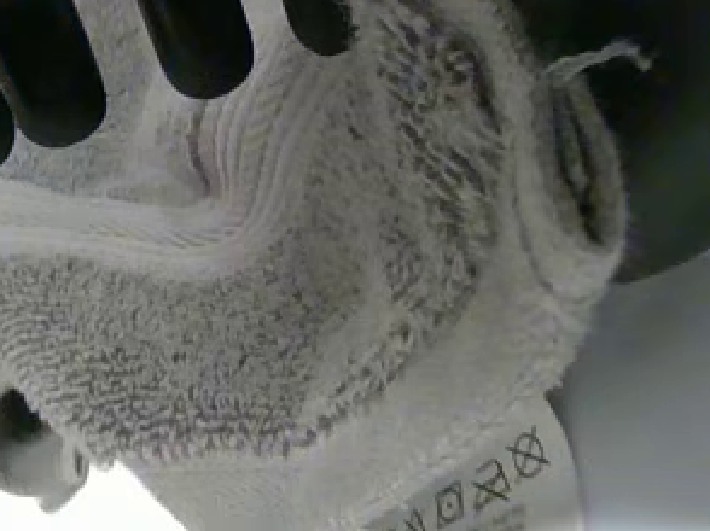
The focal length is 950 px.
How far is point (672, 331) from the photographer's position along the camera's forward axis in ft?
0.667

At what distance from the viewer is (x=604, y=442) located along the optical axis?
0.202 meters

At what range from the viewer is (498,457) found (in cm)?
21.6

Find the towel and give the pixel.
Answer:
(293, 310)

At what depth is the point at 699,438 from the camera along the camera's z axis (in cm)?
19.0

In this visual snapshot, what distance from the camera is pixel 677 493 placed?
7.40 inches

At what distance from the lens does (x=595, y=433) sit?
205 mm
